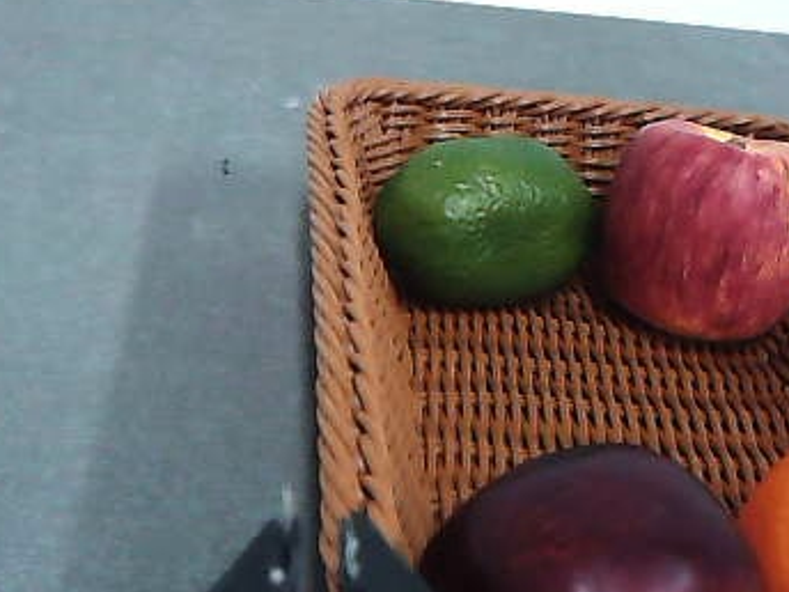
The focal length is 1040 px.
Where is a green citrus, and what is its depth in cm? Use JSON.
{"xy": [485, 219], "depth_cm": 33.6}
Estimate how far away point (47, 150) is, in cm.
46.3
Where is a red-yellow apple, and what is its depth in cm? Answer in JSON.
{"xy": [714, 212], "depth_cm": 32.8}
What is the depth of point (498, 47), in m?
0.65
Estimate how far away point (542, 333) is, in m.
0.36
